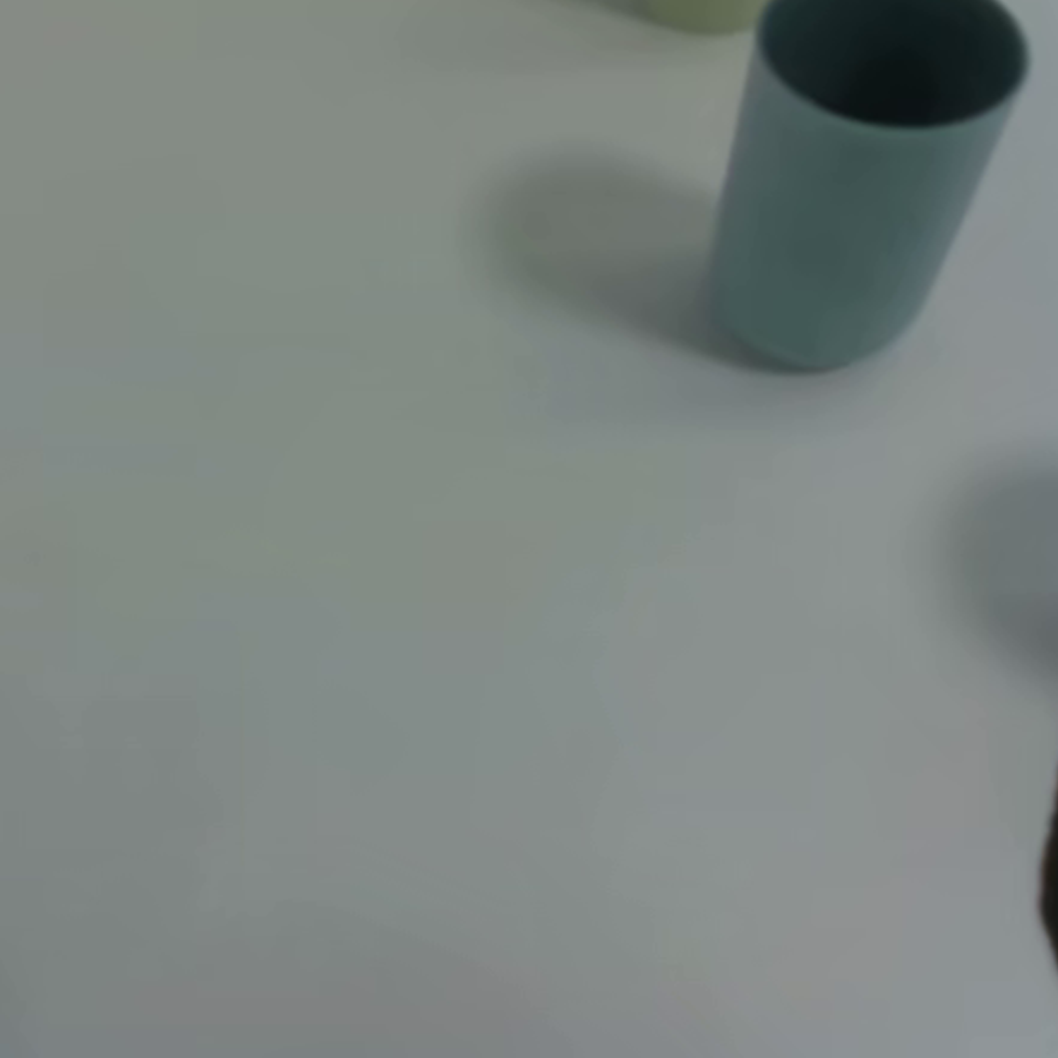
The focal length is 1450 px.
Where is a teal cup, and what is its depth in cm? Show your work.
Pixel: (891, 68)
Edge pixels: (741, 117), (967, 211)
Apparent span = √((967 - 741)² + (211 - 117)²) = 245 px
True span ≈ 6.6 cm
Distance = focal length × true span / apparent span = 1450 × 6.6 / 245 = 39.1 cm
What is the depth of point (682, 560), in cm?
40.9
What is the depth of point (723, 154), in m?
0.510
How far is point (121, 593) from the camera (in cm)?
41.0
